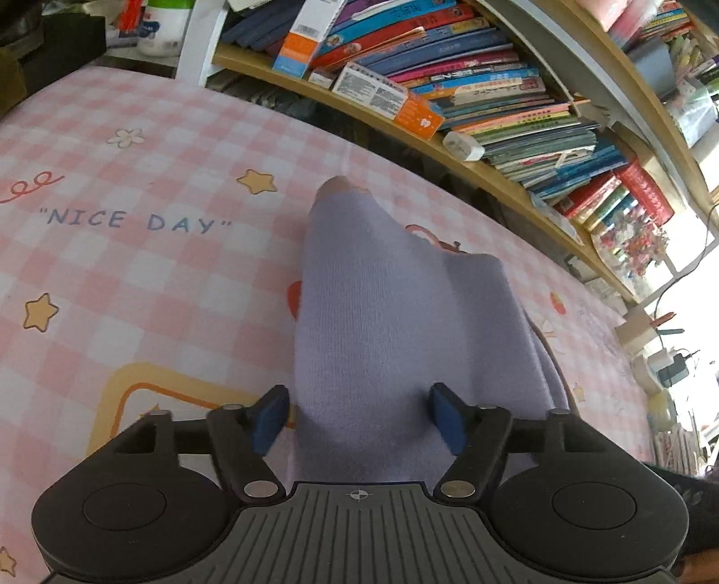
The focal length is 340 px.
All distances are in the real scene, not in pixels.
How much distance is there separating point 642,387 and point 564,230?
327 mm

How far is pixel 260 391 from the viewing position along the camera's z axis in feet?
0.556

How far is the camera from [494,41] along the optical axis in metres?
0.310

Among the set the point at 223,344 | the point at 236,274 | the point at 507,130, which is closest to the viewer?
the point at 223,344

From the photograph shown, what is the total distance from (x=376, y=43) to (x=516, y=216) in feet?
1.430

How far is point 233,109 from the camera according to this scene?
0.307 meters

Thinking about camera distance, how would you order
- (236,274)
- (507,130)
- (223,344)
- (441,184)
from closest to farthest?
(223,344), (236,274), (507,130), (441,184)

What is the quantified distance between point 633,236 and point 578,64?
1.128ft

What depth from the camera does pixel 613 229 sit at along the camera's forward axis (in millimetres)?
489

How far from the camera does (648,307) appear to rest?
527 mm

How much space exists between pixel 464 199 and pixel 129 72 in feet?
1.981

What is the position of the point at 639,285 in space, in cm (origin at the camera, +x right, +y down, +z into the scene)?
(61.8, -5.2, 55.4)

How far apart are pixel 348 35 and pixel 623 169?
51.1cm

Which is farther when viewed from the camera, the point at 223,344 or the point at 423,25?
the point at 423,25

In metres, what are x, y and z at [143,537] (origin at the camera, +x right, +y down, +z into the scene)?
(-0.039, 0.041, 0.040)

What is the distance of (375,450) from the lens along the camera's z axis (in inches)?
4.49

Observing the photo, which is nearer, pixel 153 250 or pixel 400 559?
pixel 400 559

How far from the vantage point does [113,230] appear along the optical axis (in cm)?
17.2

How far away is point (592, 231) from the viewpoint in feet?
1.879

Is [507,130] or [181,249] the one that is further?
[507,130]

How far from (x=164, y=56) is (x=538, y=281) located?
0.622 metres

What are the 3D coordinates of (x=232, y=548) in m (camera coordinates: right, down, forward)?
(-0.021, 0.040, 0.043)

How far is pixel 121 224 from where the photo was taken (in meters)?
0.177
